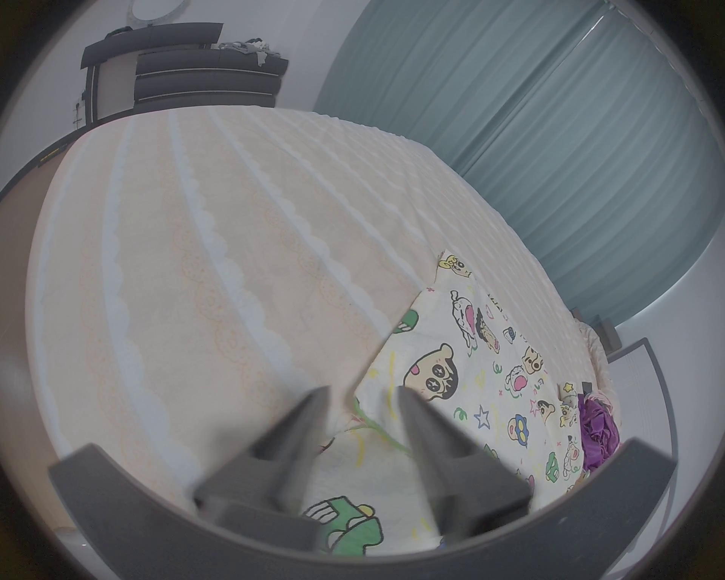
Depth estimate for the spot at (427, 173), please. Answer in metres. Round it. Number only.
0.53
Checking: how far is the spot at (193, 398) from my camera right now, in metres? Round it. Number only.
0.07
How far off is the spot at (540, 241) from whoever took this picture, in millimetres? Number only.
1017
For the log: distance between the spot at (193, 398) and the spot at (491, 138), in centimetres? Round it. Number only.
162
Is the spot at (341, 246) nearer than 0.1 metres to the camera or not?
No
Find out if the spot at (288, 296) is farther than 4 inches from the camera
Yes
